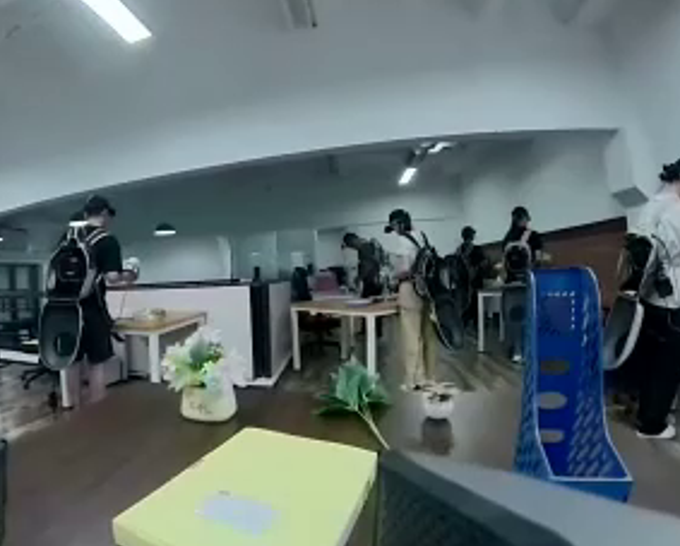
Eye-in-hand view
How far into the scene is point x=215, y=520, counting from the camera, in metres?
0.345 metres
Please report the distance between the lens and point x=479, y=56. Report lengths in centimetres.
305.8 centimetres
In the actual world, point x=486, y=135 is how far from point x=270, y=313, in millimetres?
2414 millimetres
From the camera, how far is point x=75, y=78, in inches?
121.4 inches
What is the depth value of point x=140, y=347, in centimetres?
318.7 centimetres
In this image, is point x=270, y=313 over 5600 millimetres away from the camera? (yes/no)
no
